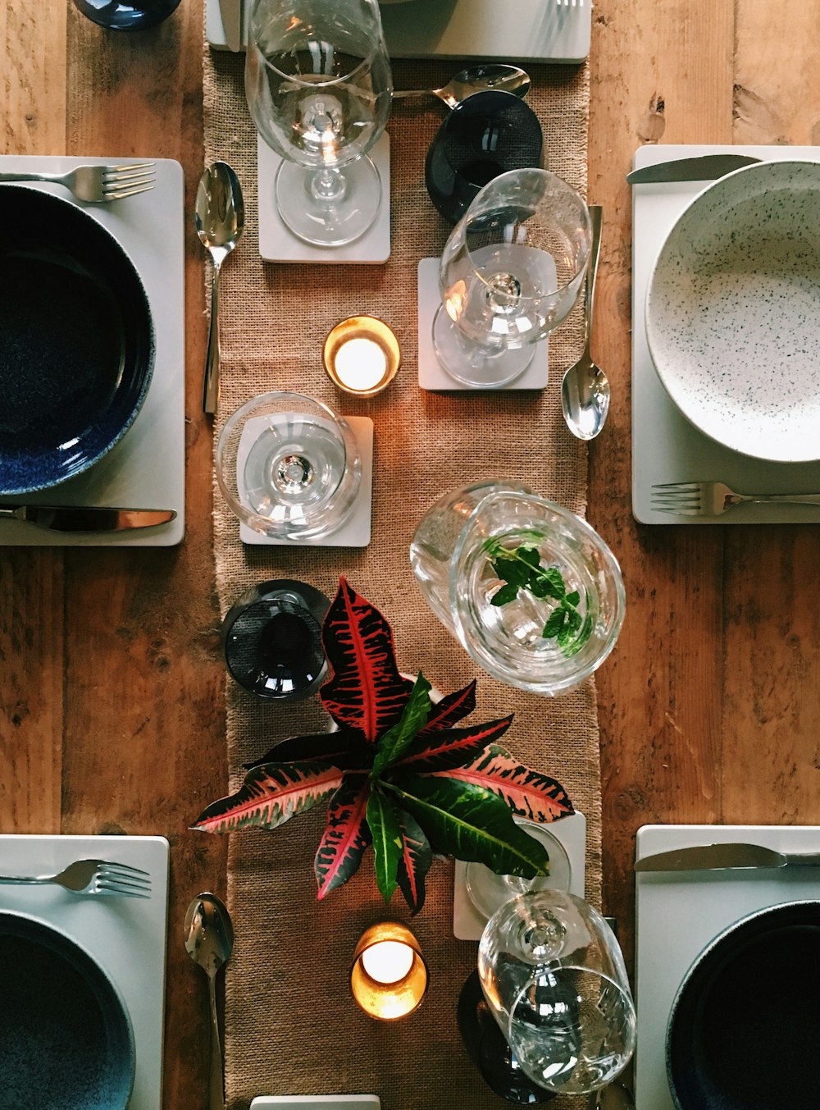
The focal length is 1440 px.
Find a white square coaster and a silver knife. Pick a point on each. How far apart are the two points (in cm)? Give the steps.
White square coaster: at (429, 353), depth ≈ 106.2 cm
Silver knife: at (690, 169), depth ≈ 106.7 cm
Offset across the image ≈ 23.8 cm
Depth offset = 106.7 - 106.2 = 0.5 cm
Total distance = sqrt(offset across the image^2 + depth offset^2) = sqrt(23.8^2 + 0.5^2) = 23.8 cm
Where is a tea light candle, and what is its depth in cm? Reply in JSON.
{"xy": [389, 971], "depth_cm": 106.4}
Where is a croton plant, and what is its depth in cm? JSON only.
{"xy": [394, 772], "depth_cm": 93.6}
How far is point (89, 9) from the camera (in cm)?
105.3
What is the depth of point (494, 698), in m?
1.07
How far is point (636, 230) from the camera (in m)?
1.07
